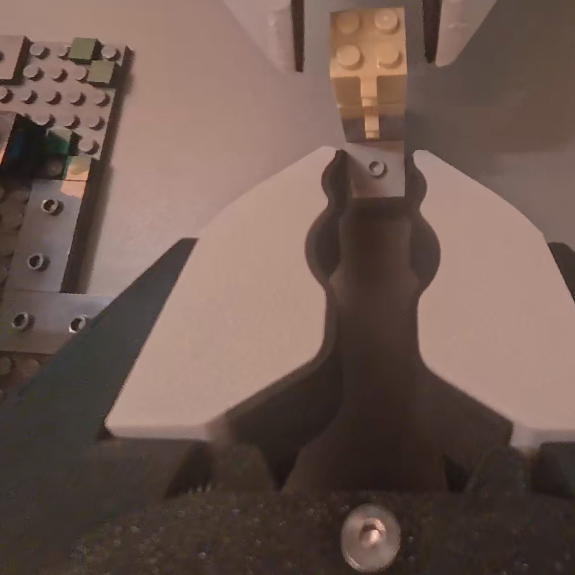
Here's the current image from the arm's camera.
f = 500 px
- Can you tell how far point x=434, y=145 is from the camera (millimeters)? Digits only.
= 141
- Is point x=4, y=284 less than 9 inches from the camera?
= yes
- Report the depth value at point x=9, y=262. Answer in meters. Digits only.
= 0.163
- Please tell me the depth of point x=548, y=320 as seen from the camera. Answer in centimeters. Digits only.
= 7.4
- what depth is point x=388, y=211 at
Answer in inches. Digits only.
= 5.6
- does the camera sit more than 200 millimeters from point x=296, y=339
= no
